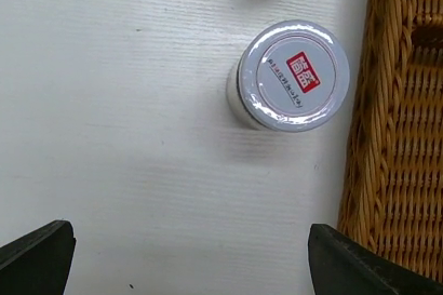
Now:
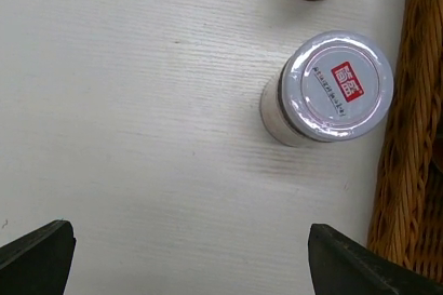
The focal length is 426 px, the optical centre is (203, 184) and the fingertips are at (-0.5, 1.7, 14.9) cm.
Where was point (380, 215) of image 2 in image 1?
[349, 194]
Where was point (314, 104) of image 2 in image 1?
[271, 97]
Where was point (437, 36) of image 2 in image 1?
[397, 15]
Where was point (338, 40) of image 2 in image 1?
[293, 29]
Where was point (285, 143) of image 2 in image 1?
[253, 127]
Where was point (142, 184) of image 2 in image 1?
[113, 175]
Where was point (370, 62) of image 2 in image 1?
[324, 50]
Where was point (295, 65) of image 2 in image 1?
[251, 56]
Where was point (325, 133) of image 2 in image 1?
[284, 124]
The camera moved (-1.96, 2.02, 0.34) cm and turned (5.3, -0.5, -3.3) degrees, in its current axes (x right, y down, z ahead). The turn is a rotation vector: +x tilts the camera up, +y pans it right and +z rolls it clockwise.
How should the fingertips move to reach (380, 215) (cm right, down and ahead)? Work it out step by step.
Same point in image 1: (349, 194)
Lens distortion: small
Without the rotation = (349, 194) rotated by (-5.3, 0.5, 3.3) degrees = (352, 242)
Disparity in x = 352 − 380 = -28 px
Pixels from centre = 352 − 203 = 149 px
Depth = (focal length × move right − pixels from centre × move ahead) ÷ disparity = (426 × (-1.96) − 149 × 0.34) ÷ (-28) = (-834.96 − 50.66) ÷ (-28) = -885.62 ÷ (-28) = 31.6 cm
Right of the camera = (x − centre x) × depth ÷ focal length = (380 − 203) × 31.6 ÷ 426 = 13.1 cm
Down from the camera = (y − centre y) × depth ÷ focal length = (215 − 184) × 31.6 ÷ 426 = 2.3 cm
Offset = (right, down, depth) − fingertips = (13.1, 2.3, 31.6) − (-0.5, 1.7, 14.9) = (13.6, 0.6, 16.7) cm
Between the fingers? no
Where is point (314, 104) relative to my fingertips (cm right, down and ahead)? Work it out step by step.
Same point in image 1: (271, 97)
Lens distortion: small
Without the rotation = (271, 97) rotated by (-5.3, 0.5, 3.3) degrees = (278, 141)
Disparity in y = 141 − 104 = 37 px
Pixels from centre = 141 − 184 = -43 px
Depth = (focal length × move down − pixels from centre × move ahead) ÷ disparity = (426 × 2.02 − (-43) × 0.34) ÷ 37 = (860.52 − (-14.62)) ÷ 37 = 875.14 ÷ 37 = 23.7 cm
Right of the camera = (x − centre x) × depth ÷ focal length = (314 − 203) × 23.7 ÷ 426 = 6.2 cm
Down from the camera = (y − centre y) × depth ÷ focal length = (104 − 184) × 23.7 ÷ 426 = -4.5 cm
Offset = (right, down, depth) − fingertips = (6.2, -4.5, 23.7) − (-0.5, 1.7, 14.9) = (6.7, -6.2, 8.8) cm
Between the fingers? no
